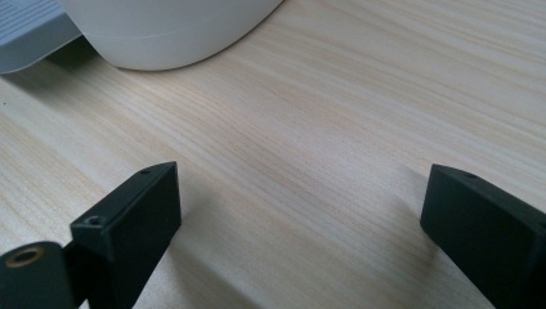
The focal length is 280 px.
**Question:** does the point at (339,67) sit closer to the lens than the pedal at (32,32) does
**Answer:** nope

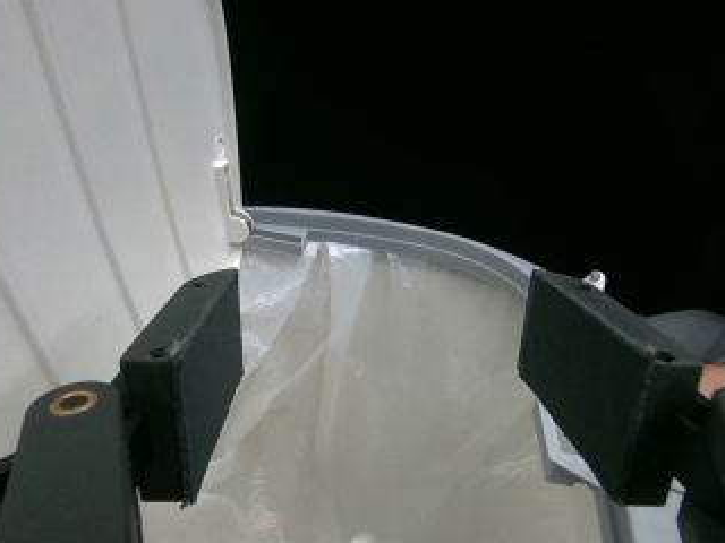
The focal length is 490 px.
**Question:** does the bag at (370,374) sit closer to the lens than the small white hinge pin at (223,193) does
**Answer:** nope

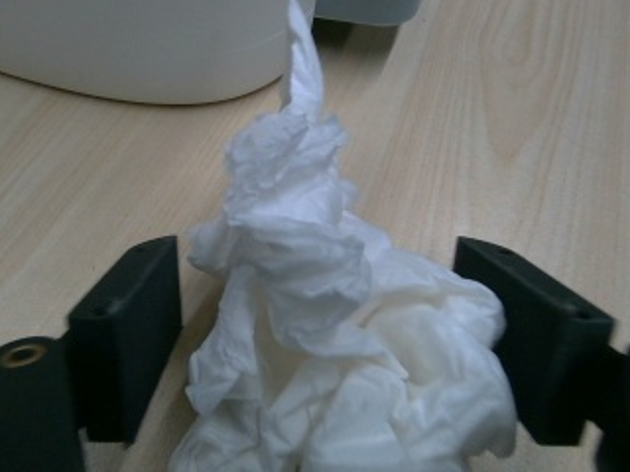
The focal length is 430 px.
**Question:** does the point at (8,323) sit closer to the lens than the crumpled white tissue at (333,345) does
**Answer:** nope

